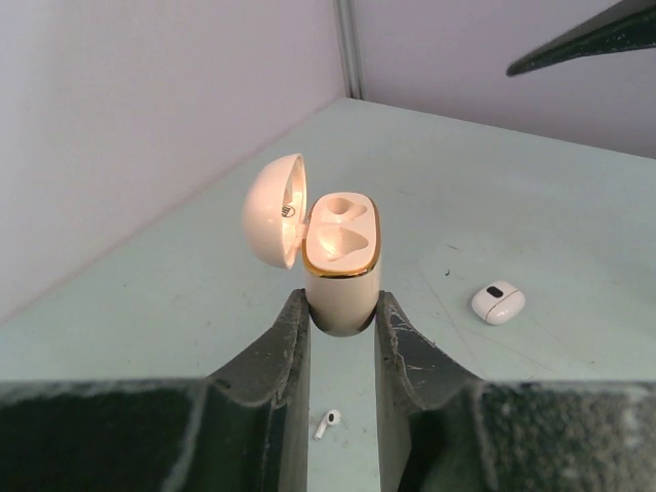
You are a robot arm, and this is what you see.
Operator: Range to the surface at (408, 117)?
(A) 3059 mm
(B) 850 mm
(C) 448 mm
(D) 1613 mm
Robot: (B)
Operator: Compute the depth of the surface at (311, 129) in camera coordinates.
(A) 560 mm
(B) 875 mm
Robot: (B)
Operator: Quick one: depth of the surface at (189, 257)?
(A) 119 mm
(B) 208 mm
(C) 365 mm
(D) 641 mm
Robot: (D)
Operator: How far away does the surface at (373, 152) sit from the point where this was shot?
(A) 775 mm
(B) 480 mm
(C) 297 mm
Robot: (A)
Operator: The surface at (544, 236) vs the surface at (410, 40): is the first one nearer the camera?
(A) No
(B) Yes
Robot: (B)
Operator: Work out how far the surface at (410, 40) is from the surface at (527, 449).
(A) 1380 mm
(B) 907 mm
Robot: (B)
